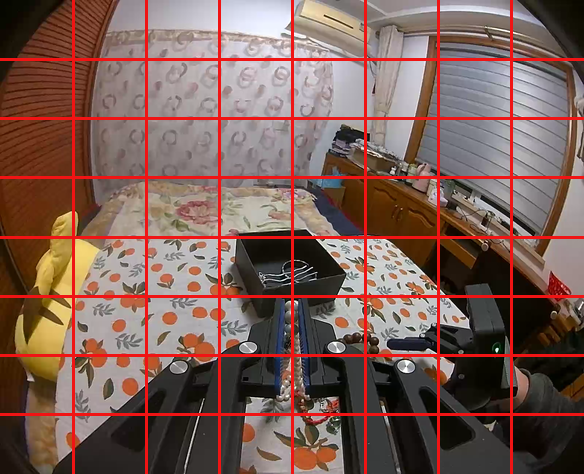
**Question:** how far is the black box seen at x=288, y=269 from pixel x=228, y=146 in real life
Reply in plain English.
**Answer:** distance from pixel x=228, y=146 to the black box seen at x=288, y=269 is roughly 189 centimeters

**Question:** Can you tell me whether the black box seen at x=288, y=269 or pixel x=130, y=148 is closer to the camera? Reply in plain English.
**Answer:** From the camera's viewpoint, the closer of the black box seen at x=288, y=269 and pixel x=130, y=148 is the black box seen at x=288, y=269.

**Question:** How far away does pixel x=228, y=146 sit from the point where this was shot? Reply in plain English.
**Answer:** Pixel x=228, y=146 has a depth from the camera of 189 centimeters.

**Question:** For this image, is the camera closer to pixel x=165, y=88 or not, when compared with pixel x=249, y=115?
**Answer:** Yes.

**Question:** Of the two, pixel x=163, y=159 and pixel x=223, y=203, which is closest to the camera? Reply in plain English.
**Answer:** Comparing pixel x=163, y=159 and pixel x=223, y=203, the smaller distance from the camera belongs to pixel x=223, y=203.

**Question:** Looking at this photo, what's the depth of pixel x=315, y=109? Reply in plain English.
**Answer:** Pixel x=315, y=109 sits 193 centimeters from the camera.

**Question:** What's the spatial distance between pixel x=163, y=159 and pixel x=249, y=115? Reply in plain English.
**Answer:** The direct distance between pixel x=163, y=159 and pixel x=249, y=115 works out to 89 centimeters.

